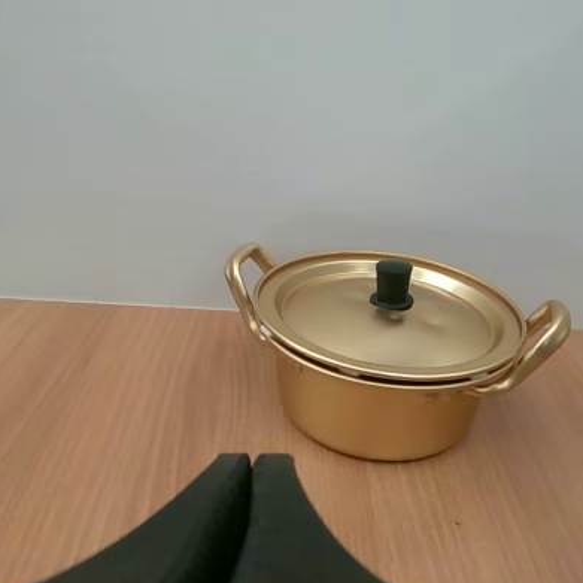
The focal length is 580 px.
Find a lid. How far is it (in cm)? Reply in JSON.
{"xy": [377, 315], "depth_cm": 34.6}
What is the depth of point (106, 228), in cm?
46.4
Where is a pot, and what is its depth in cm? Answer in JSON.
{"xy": [391, 345], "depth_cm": 32.1}
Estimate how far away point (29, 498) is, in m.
0.299
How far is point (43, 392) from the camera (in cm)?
38.0
